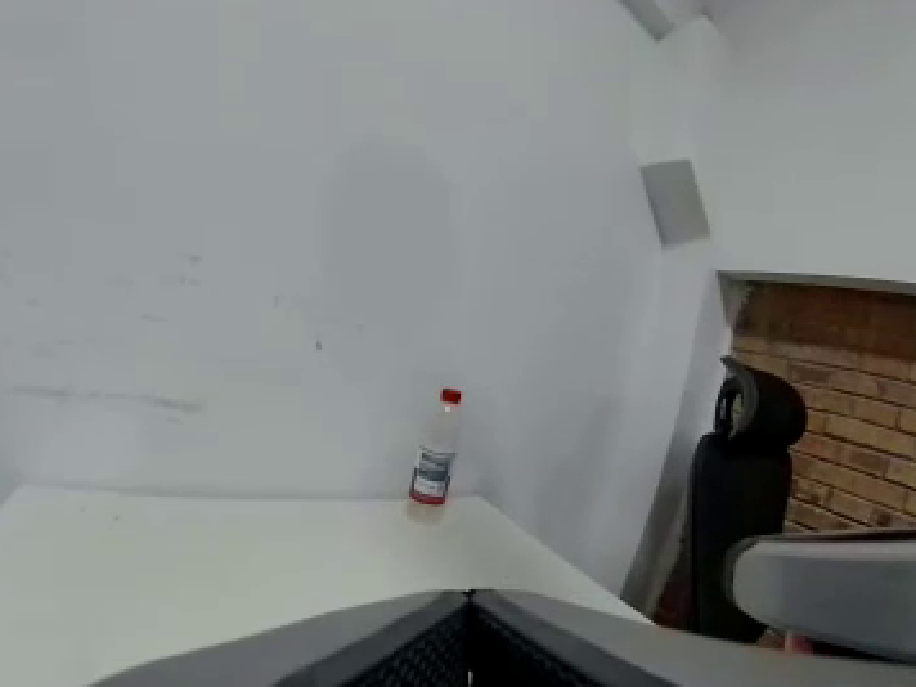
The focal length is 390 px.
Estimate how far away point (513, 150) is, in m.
0.71
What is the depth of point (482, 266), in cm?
73.0
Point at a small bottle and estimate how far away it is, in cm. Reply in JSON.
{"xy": [433, 467], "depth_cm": 63.1}
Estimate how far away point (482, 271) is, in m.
0.73
